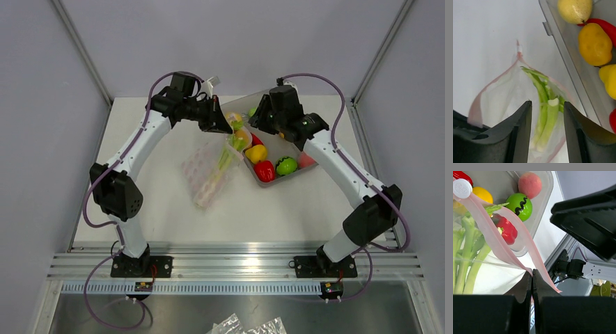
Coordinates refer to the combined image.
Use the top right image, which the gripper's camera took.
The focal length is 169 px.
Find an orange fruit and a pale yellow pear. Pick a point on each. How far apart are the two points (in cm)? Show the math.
Orange fruit: at (594, 43), depth ≈ 33.3 cm
Pale yellow pear: at (575, 5), depth ≈ 34.3 cm
Gap in the image plane ≈ 8.9 cm
Depth gap = 34.3 - 33.3 = 1.0 cm
Total distance = √(gap in the image plane² + depth gap²) = √(8.9² + 1.0²) = 9.0 cm
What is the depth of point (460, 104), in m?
0.652
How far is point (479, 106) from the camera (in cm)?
18.3
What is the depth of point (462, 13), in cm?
65.3
